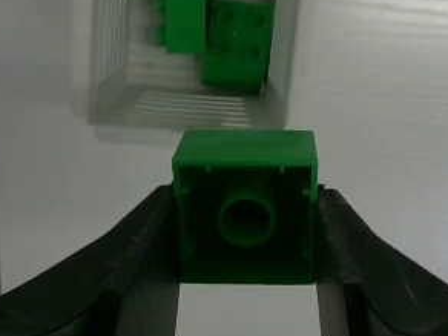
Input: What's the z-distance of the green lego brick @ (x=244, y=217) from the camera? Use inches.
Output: Approx. 5.5 inches.
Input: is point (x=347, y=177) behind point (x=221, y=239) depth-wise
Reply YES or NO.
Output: YES.
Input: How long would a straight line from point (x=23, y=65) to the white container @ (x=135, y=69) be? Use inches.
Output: Approx. 2.3 inches.
